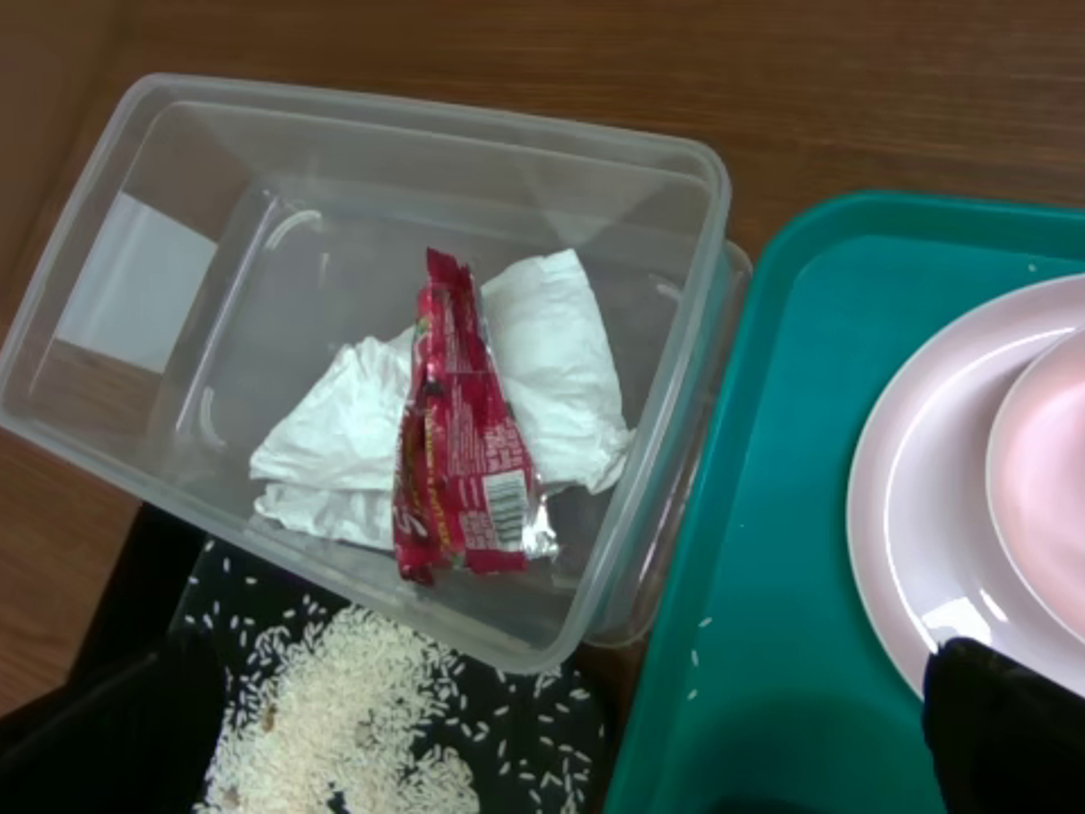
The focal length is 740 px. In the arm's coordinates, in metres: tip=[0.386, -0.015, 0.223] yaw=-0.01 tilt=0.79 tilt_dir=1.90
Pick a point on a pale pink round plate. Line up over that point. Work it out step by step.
Pale pink round plate: at (941, 586)
Going straight down, the gripper lands at: (746, 637)
Gap right in the picture ≈ 0.074 m
Gap up in the picture ≈ 0.019 m
Picture right, in the arm's axes = (cos(yaw), sin(yaw)) = (cos(-0.01), sin(-0.01)) = (1.000, -0.010)
Picture up, in the arm's axes = (-sin(yaw), cos(yaw)) = (0.010, 1.000)
Move = gap right * picture right + gap up * picture up = 0.074 * (1.000, -0.010) + 0.019 * (0.010, 1.000) = (0.074, 0.018) m
Goal = tip + move = (0.386, -0.015) + (0.074, 0.018) = (0.460, 0.003) m
Length of the move = sqrt(0.074^2 + 0.018^2) = 0.076 m
Lined up before the move (within 0.02 m)? 0.076 >= 0.02, so no
